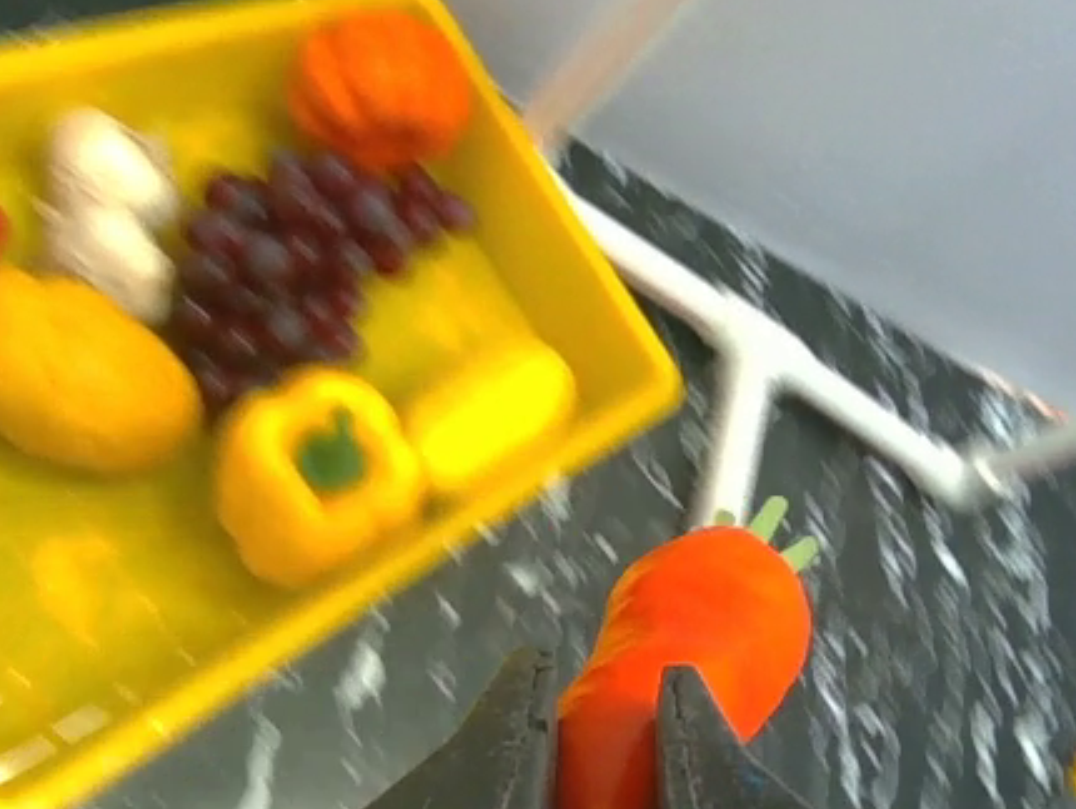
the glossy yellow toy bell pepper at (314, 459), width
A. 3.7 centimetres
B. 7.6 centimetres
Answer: B. 7.6 centimetres
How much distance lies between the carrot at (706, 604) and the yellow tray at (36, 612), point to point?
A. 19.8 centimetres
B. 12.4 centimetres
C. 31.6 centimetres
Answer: C. 31.6 centimetres
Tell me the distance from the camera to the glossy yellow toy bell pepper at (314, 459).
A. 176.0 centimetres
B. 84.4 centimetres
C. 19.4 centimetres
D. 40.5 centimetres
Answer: D. 40.5 centimetres
